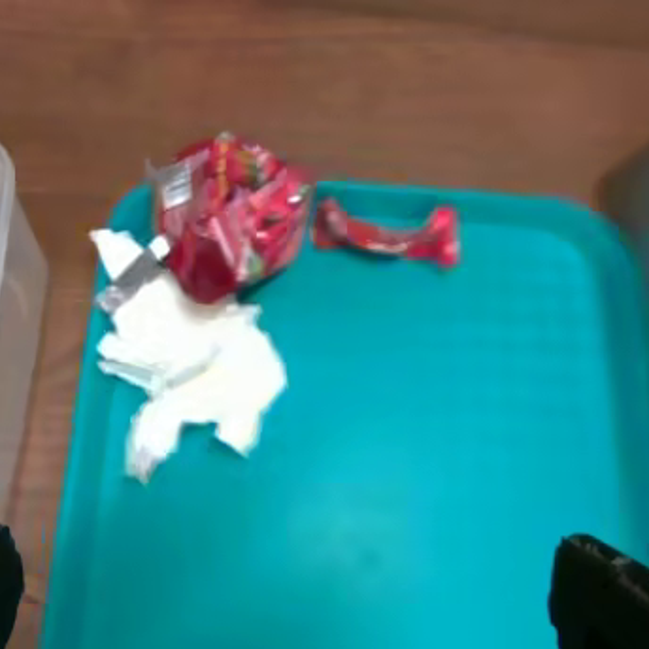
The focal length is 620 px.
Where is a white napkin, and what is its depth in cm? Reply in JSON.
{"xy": [187, 349], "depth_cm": 29.8}
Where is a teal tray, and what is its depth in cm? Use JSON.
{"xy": [334, 557], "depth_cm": 30.7}
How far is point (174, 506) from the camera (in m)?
0.31
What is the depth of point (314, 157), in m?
0.39
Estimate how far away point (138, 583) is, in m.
0.30
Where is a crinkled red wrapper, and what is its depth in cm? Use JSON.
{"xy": [234, 195], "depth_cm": 30.9}
